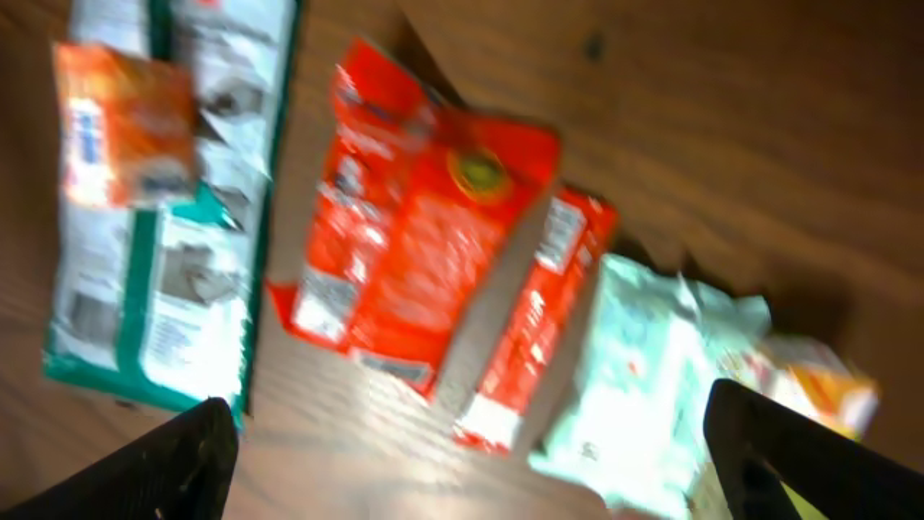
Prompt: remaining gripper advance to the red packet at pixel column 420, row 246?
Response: 5.3 in

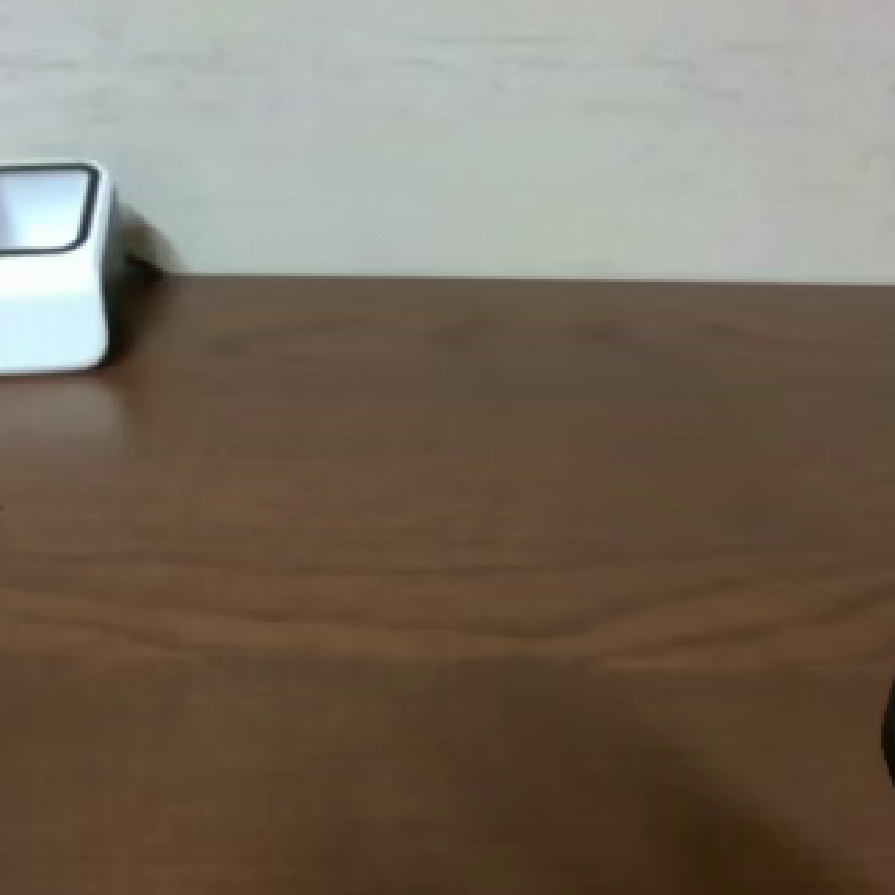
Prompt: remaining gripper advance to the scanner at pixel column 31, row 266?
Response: 15.1 in

